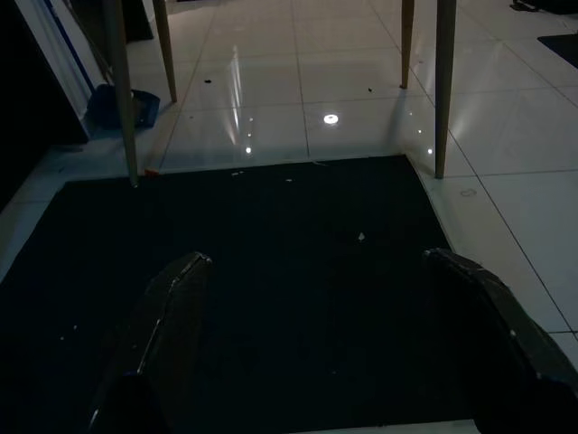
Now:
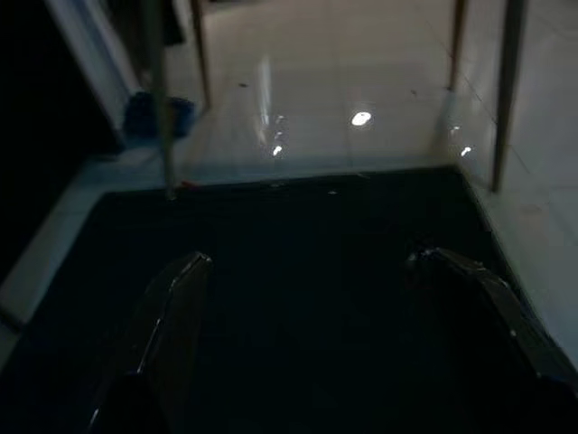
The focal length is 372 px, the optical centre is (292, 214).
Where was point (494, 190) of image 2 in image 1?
[437, 176]
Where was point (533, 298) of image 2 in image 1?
hidden
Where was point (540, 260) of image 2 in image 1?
[474, 236]
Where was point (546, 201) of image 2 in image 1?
[483, 185]
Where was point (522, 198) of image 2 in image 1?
[462, 183]
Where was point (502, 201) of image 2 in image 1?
[443, 185]
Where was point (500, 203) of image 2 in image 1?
[442, 187]
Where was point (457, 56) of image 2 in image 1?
[408, 56]
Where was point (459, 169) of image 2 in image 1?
[407, 157]
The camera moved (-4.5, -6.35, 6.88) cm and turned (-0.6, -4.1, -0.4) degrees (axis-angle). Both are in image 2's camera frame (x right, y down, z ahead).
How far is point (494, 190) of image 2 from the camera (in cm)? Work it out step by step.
Same point in image 1: (437, 176)
Lens distortion: small
Without the rotation = (437, 176) rotated by (0.6, 4.1, 0.4) degrees = (469, 172)
Disparity in x = 469 − 494 = -25 px
Pixels from centre = 469 − 292 = 177 px
Depth = (focal length × move right − pixels from centre × move ahead) ÷ disparity = (372 × (-4.5) − 177 × 6.88) ÷ (-25) = (-1674 − 1217.76) ÷ (-25) = -2891.76 ÷ (-25) = 115.7 cm
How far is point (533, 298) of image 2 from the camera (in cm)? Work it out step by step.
Same point in image 1: hidden, so can't triangulate
Estimated depth ≈ 90.3 cm
